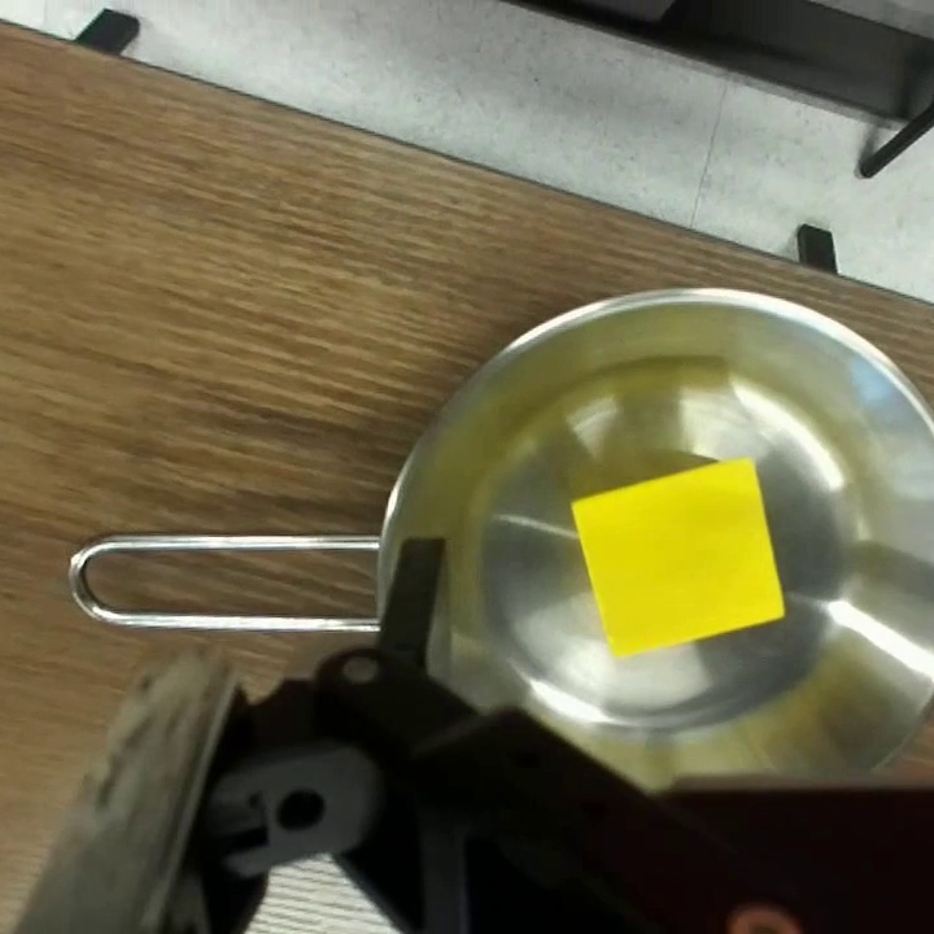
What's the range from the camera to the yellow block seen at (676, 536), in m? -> 0.209 m
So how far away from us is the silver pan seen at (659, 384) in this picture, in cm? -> 22.2 cm
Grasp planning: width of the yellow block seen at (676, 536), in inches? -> 1.6 in
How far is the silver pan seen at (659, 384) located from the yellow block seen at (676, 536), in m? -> 0.037 m
